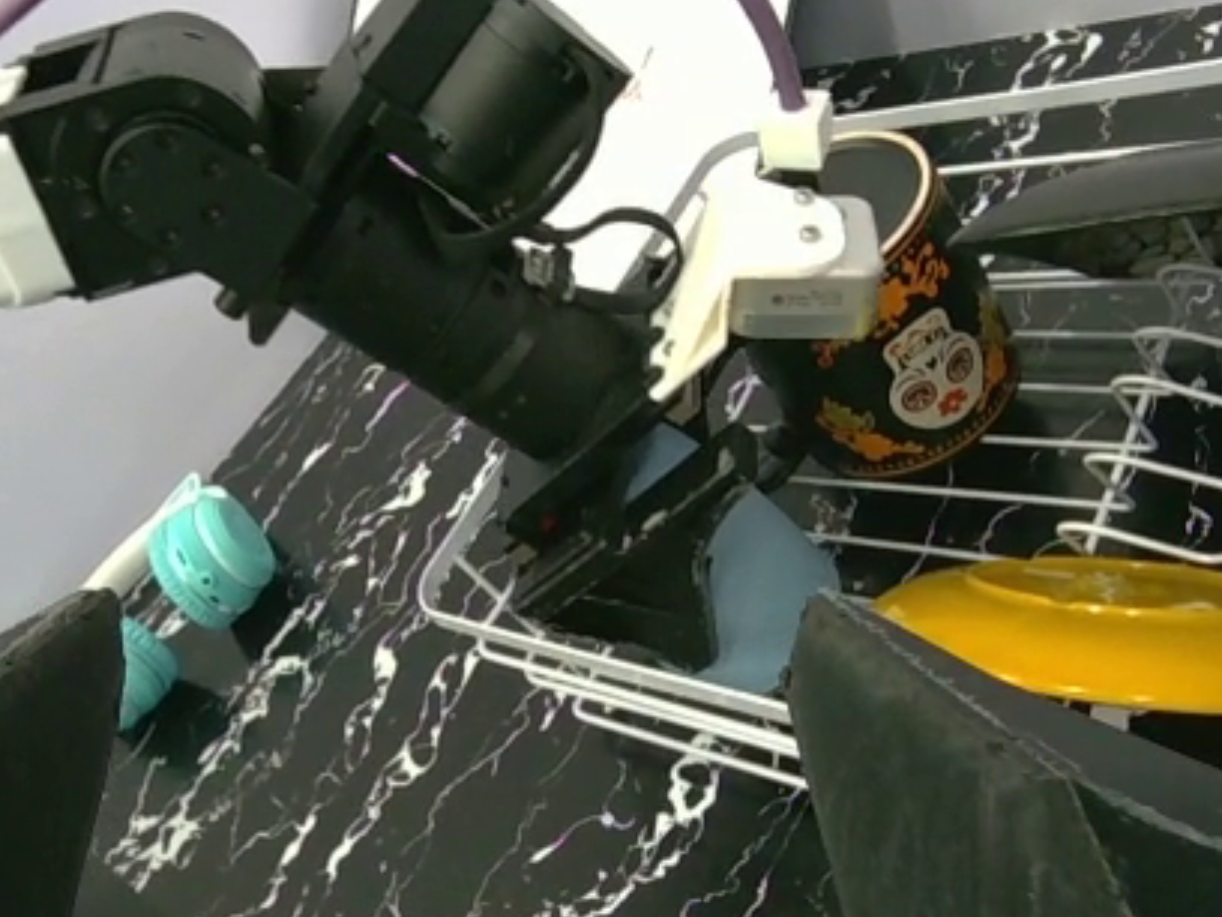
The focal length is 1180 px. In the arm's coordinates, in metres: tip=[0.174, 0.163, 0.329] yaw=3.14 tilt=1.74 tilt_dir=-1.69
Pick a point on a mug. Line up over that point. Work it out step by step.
Mug: at (897, 400)
Spot straight below the gripper: below the picture
Error right in the picture ≈ 0.063 m
Error up in the picture ≈ 0.287 m
Picture right, in the arm's axes = (cos(yaw), sin(yaw)) = (cos(3.14), sin(3.14)) = (-1.000, 0.002)
Picture up, in the arm's axes = (-sin(yaw), cos(yaw)) = (-0.002, -1.000)
Move = error right × picture right + error up × picture up = 0.063 × (-1.000, 0.002) + 0.287 × (-0.002, -1.000) = (-0.064, -0.287) m
Target = tip + move = (0.174, 0.163) + (-0.064, -0.287) = (0.110, -0.124) m
Length of the move = √((-0.064)² + (-0.287)²) = 0.294 m
Lined up before the move (within 0.02 m)? 0.294 ≥ 0.02, so no
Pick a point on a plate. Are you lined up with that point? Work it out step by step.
Plate: at (1082, 630)
Spot straight below the gripper: below the picture
Error right in the picture ≈ 0.077 m
Error up in the picture ≈ 0.116 m
Picture right, in the arm's axes = (cos(yaw), sin(yaw)) = (cos(3.14), sin(3.14)) = (-1.000, 0.002)
Picture up, in the arm's axes = (-sin(yaw), cos(yaw)) = (-0.002, -1.000)
Move = error right × picture right + error up × picture up = 0.077 × (-1.000, 0.002) + 0.116 × (-0.002, -1.000) = (-0.077, -0.116) m
Target = tip + move = (0.174, 0.163) + (-0.077, -0.116) = (0.097, 0.047) m
Length of the move = √((-0.077)² + (-0.116)²) = 0.139 m
Lined up (within 0.02 m)? 0.139 ≥ 0.02, so no
